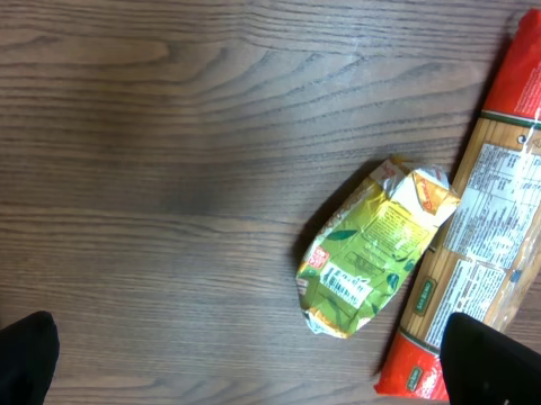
Q1. What's the range from the camera to pixel column 244, row 101? Give it in cm.
A1. 25.7

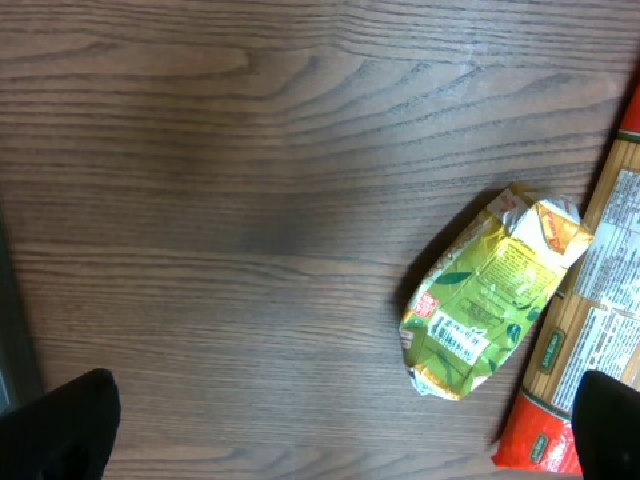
Q2. What's the range from the camera to pixel column 243, row 196? Give it in cm.
A2. 27.5

